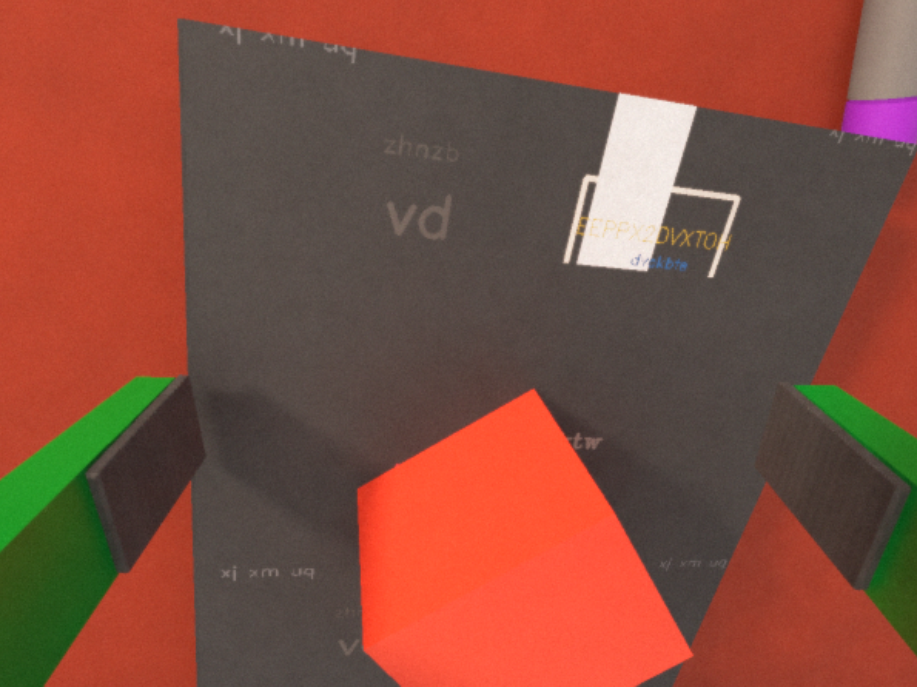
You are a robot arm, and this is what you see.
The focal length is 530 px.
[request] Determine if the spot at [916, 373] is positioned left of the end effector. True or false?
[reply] False.
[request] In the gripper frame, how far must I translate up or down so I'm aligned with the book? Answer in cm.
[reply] Shift 1.7 centimeters up to line up.
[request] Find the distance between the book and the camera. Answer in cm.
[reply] The depth is 10.1 centimeters.
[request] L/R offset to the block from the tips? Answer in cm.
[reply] 0.4 centimeters to the right or so.
